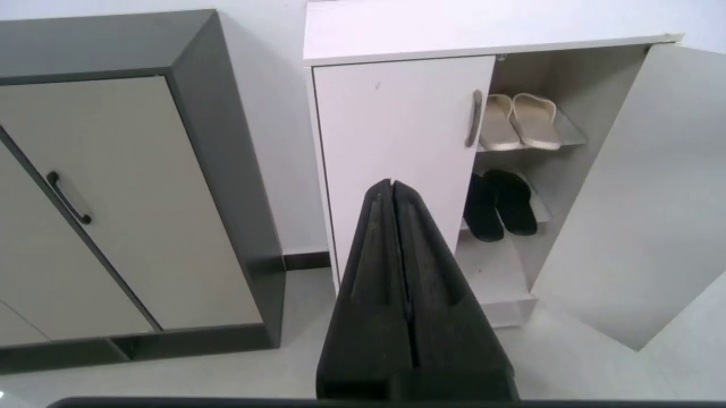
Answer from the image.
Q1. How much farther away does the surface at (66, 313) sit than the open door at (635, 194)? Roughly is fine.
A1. approximately 204 mm

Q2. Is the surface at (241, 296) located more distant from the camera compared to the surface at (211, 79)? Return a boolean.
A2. true

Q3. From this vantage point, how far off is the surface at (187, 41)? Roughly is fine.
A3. approximately 575 mm

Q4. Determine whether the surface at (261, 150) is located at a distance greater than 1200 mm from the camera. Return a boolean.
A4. false

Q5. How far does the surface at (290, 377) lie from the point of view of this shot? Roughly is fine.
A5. approximately 1014 mm

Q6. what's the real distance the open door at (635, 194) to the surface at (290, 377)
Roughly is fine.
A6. approximately 906 mm

